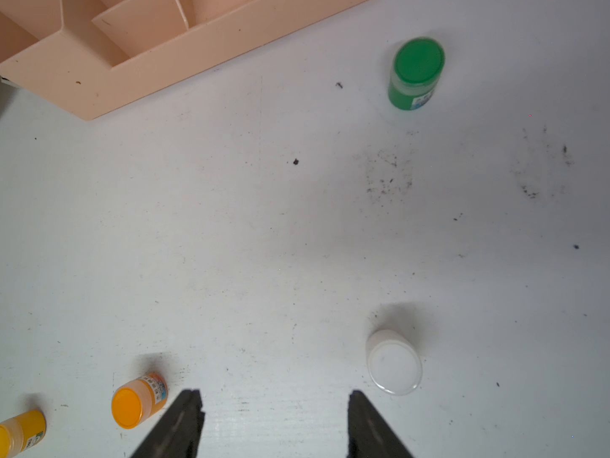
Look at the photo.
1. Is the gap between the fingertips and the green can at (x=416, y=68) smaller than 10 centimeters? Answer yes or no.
No.
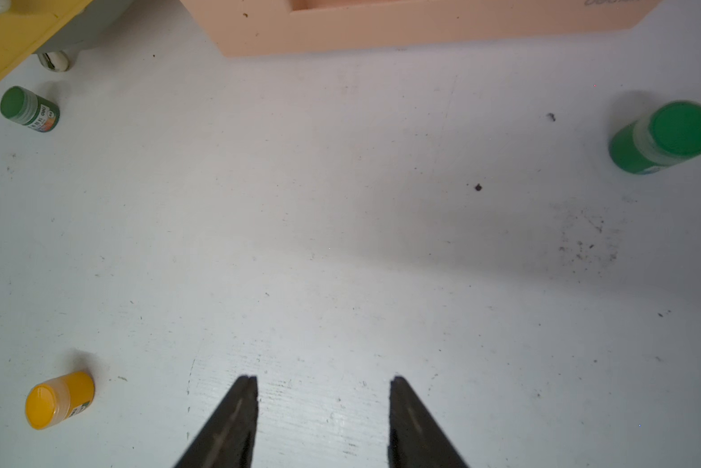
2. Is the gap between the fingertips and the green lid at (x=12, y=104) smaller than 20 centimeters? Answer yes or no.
No.
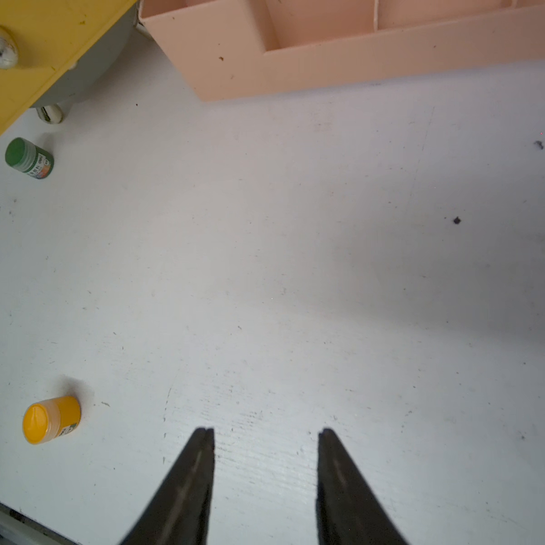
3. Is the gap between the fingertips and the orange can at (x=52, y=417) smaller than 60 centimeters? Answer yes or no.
Yes.
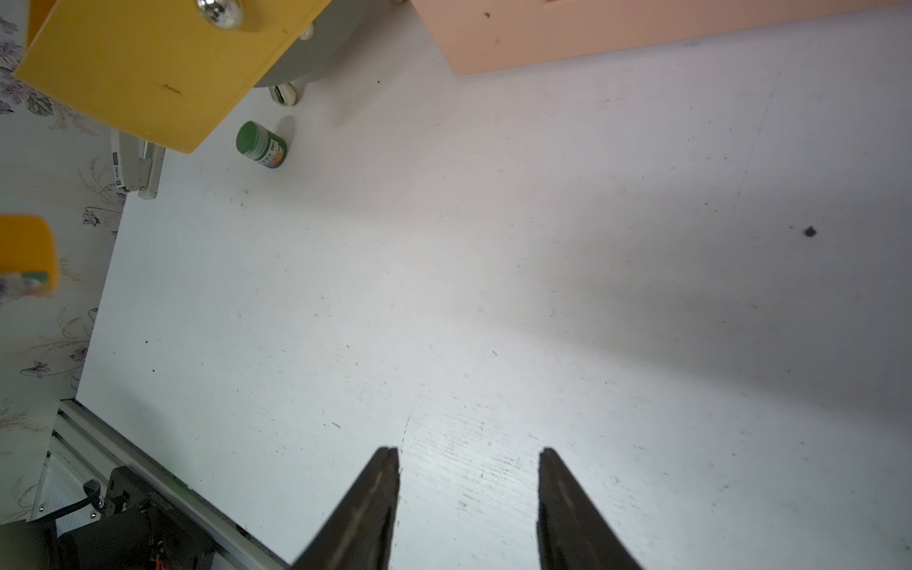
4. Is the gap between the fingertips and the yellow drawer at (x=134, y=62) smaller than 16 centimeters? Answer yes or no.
No.
